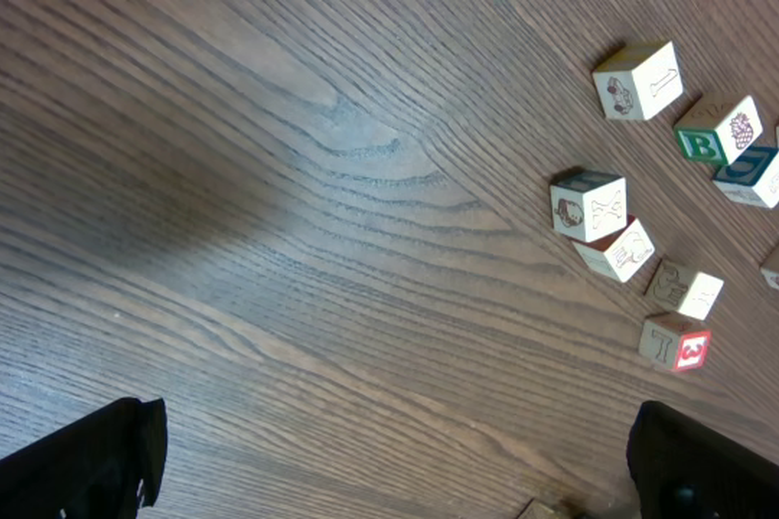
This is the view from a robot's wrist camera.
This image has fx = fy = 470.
How far are the pincers' tips from the red-faced cube at (674, 336), in metres? Leave out the unit.
Answer: 0.314
